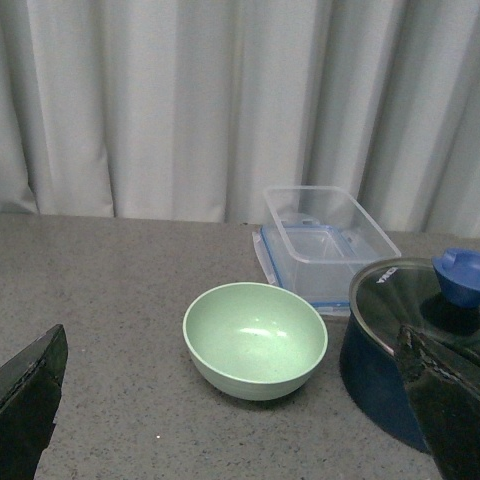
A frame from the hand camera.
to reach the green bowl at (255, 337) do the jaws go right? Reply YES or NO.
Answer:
YES
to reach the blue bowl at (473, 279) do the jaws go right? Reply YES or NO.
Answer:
YES
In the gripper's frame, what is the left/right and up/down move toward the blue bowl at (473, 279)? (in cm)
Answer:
right 21.9 cm / down 11.3 cm
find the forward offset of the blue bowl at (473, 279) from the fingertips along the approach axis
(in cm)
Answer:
approx. 18.6 cm
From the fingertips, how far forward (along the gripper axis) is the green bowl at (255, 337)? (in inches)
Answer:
approx. 9.7 in
